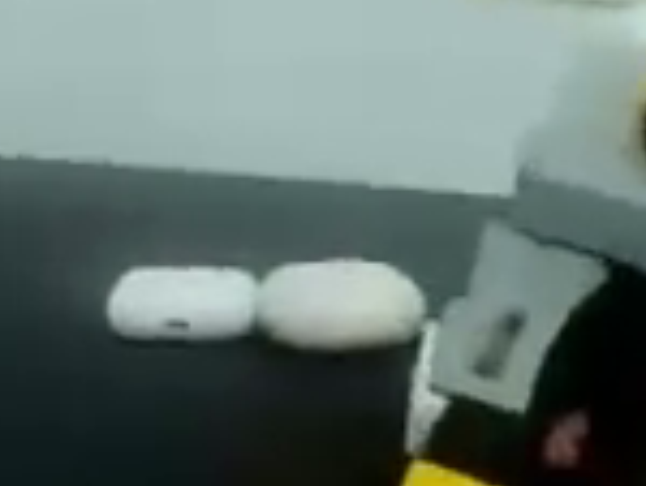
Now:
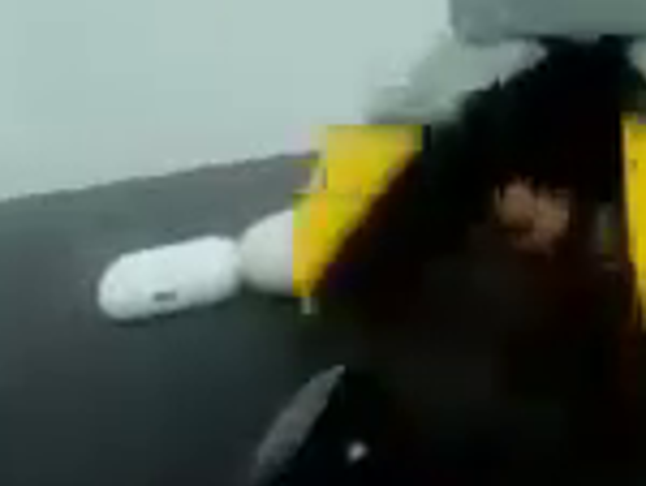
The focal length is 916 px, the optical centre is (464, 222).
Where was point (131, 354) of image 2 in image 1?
[130, 370]
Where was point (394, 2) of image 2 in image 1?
[441, 56]
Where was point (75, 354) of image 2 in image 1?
[73, 352]
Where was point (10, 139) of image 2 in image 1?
[27, 104]
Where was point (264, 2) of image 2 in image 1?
[312, 27]
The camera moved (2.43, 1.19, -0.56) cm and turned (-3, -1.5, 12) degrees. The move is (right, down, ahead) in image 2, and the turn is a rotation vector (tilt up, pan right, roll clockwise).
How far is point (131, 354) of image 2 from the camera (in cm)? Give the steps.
Match in image 1: (130, 370)
Lens distortion: too large to triangulate
Depth ≈ 30.2 cm
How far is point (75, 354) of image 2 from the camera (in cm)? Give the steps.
Match in image 1: (73, 352)
Lens distortion: too large to triangulate
Depth ≈ 31.2 cm
